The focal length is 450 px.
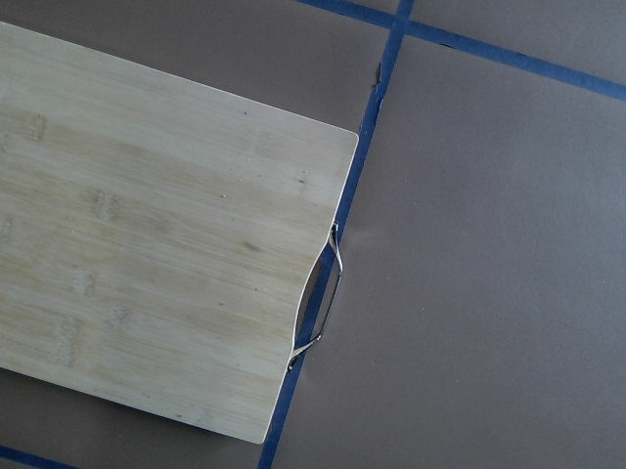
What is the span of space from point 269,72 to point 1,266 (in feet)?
0.797

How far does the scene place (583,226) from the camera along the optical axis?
340mm

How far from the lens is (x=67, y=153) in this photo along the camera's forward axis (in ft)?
1.068

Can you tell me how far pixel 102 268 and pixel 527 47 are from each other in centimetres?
35.0

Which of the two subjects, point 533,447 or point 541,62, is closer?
point 541,62

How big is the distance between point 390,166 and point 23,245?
0.904 ft

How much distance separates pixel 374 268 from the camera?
342 mm

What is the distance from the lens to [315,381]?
1.144 ft

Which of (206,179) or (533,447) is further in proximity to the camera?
(533,447)

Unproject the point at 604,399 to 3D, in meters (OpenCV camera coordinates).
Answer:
(0.227, 0.130, 0.351)

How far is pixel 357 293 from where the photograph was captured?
1.126 ft

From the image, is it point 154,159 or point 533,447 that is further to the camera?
point 533,447

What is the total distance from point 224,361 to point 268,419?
0.184 ft

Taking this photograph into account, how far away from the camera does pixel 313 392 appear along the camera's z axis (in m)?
0.349

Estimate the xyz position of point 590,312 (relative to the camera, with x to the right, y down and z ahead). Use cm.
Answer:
(21.1, 6.1, 34.5)

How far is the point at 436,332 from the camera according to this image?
0.346 metres

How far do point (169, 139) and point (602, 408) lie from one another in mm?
388

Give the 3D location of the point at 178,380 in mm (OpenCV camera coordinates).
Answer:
(-101, 110, 337)

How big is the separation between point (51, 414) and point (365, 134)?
1.058 ft

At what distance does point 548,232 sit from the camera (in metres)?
0.340

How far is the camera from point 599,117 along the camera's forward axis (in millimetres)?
333
